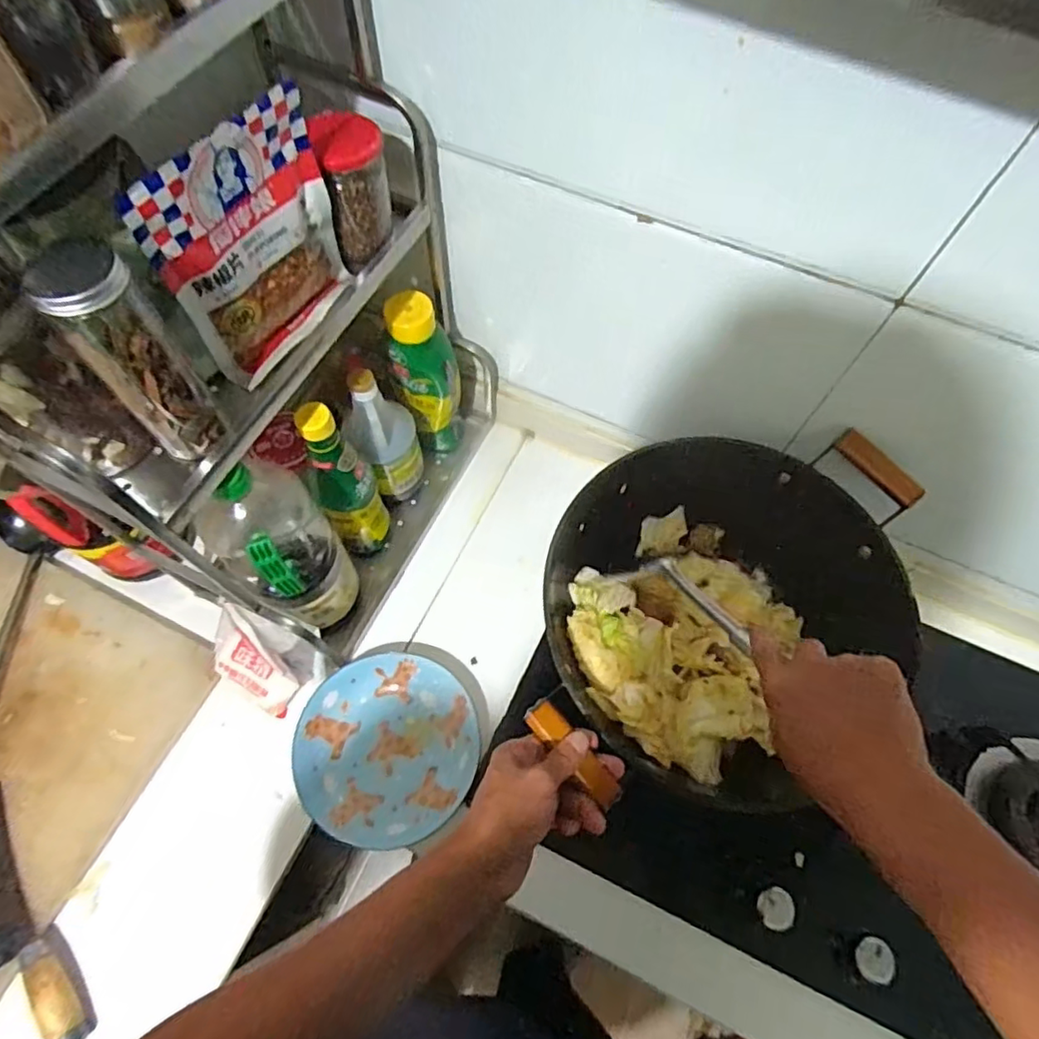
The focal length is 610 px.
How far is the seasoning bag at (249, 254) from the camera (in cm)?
46.6
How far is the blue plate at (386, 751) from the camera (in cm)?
68.1
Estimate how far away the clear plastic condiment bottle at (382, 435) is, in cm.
74.2
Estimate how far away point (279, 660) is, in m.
0.614
